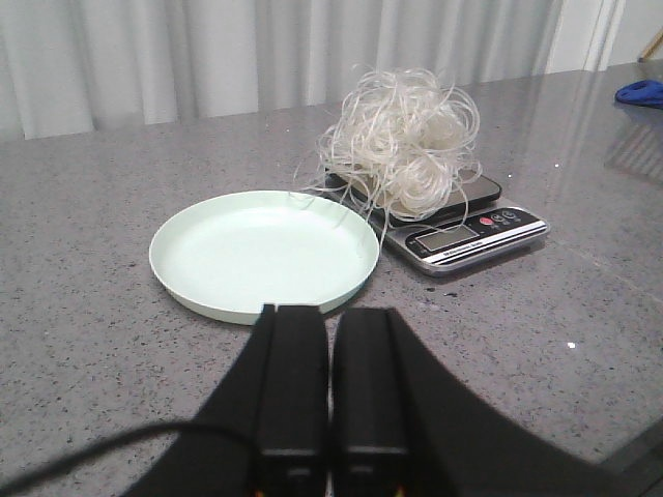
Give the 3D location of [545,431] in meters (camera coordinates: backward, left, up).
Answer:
(-0.290, -0.121, -0.116)

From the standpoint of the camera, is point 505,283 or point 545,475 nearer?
point 545,475

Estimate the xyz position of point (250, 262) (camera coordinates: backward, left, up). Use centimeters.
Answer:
(-42.2, 6.8, -3.1)

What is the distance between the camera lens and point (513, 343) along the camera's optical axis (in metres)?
0.35

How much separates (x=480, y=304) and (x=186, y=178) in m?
0.35

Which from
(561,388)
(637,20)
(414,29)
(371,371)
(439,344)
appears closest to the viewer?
(371,371)

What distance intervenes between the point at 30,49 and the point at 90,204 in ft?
0.80

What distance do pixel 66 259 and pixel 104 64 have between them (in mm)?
358

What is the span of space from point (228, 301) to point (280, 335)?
0.29 meters

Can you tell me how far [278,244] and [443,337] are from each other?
6.58 inches

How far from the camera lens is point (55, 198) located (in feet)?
1.70

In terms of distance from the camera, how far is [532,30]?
102.3 cm

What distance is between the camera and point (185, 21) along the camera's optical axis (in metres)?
0.71

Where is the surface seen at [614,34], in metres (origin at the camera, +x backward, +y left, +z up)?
(-1.101, -0.607, 0.411)

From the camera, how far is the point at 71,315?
36.3cm

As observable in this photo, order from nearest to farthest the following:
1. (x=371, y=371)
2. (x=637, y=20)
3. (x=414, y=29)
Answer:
1. (x=371, y=371)
2. (x=414, y=29)
3. (x=637, y=20)

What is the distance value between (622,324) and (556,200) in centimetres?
20.9

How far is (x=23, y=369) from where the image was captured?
31.8 centimetres

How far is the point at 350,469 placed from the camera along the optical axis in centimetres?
7.6

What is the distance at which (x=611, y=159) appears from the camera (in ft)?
2.18

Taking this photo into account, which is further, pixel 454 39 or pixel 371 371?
pixel 454 39

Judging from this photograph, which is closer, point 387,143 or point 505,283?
point 505,283

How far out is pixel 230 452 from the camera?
2.66 inches
